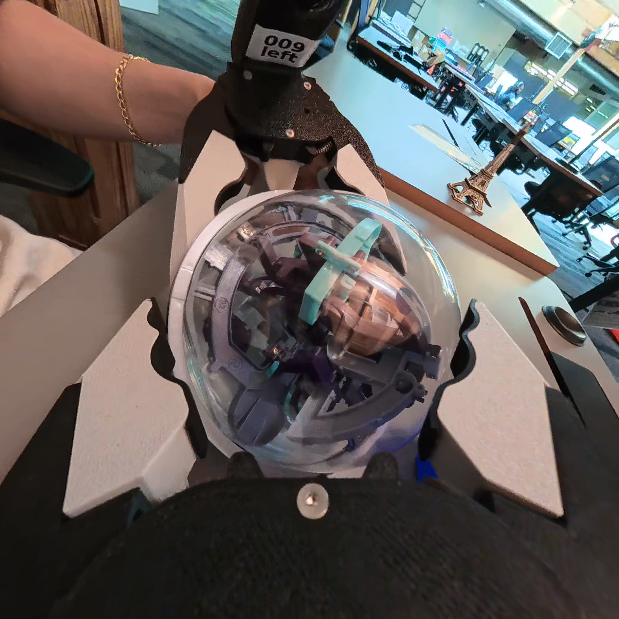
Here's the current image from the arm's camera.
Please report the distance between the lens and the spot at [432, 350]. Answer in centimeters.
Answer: roughly 11.7 cm
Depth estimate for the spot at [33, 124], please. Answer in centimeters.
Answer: roughly 55.7 cm
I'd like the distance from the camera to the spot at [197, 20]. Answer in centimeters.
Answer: roughly 321.9 cm
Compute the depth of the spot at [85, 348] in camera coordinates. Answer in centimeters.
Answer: roughly 18.6 cm
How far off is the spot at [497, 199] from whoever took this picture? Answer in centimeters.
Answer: roughly 79.1 cm
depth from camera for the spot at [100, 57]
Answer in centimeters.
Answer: roughly 23.4 cm
